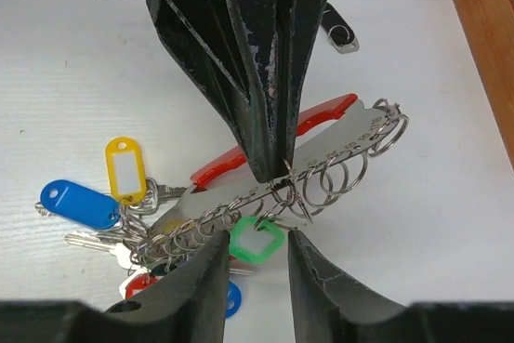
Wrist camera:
### Cutting a taut straight cable from the camera to each object, which object, the green tag at 252,245 or the yellow tag at 122,151, gets the shorter cable?
the green tag

### For which would a laser rangefinder at the camera measure a shorter light flight time: the green tag at 252,245 or the yellow tag at 122,151?
the green tag

### If your gaze crosses the photo side to side and lands on the green tag at 252,245 later than the yellow tag at 122,151, which edge is it heading toward, right or left?
right

### Which sits closer to the frame's left border: the green tag at 252,245 or the yellow tag at 122,151?
the yellow tag

### Scanning the photo from top to bottom, which of the green tag at 252,245 or the yellow tag at 122,151 would you reach last?
the green tag

